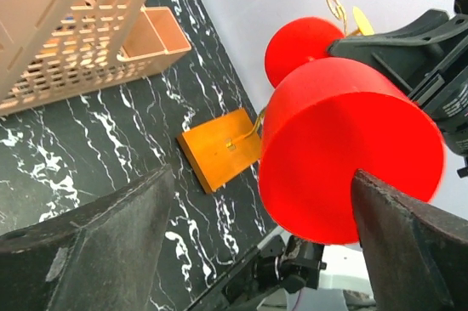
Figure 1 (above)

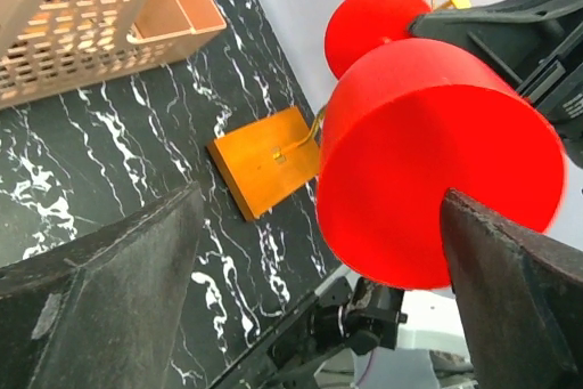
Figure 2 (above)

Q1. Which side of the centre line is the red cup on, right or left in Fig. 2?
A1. right

